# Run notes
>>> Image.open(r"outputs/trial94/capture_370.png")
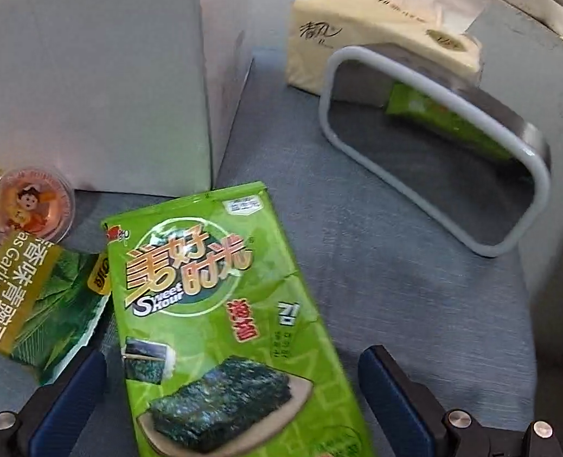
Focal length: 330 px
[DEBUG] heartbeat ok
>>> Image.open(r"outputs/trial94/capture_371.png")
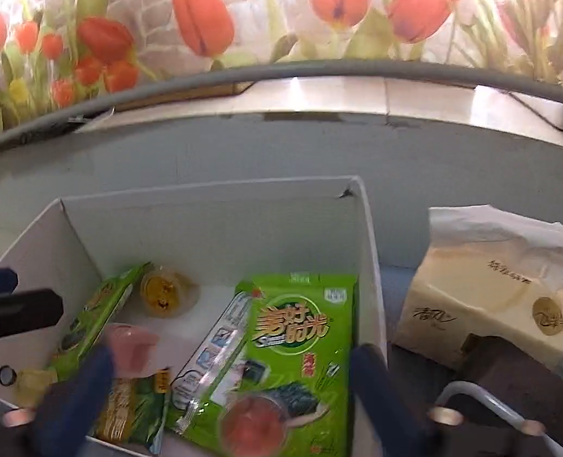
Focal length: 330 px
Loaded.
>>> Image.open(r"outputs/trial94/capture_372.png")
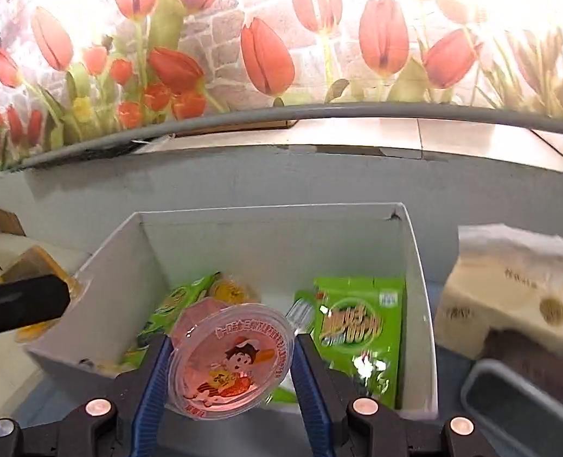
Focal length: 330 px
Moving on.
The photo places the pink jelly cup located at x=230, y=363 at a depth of 0.09 m.
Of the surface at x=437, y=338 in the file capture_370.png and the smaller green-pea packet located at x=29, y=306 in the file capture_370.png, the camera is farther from the surface at x=437, y=338 in the file capture_370.png.
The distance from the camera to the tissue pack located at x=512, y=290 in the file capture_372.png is 0.23 m.
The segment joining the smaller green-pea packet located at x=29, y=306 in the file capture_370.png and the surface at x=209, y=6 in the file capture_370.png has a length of 0.14 m.
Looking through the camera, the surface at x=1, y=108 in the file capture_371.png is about 0.39 m away.
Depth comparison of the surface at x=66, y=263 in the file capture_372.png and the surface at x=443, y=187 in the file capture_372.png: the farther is the surface at x=66, y=263 in the file capture_372.png.
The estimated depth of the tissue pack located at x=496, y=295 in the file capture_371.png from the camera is 0.19 m.
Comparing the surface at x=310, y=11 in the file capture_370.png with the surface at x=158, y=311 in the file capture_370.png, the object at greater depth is the surface at x=310, y=11 in the file capture_370.png.
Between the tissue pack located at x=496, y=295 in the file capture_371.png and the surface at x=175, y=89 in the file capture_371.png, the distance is 0.37 m.
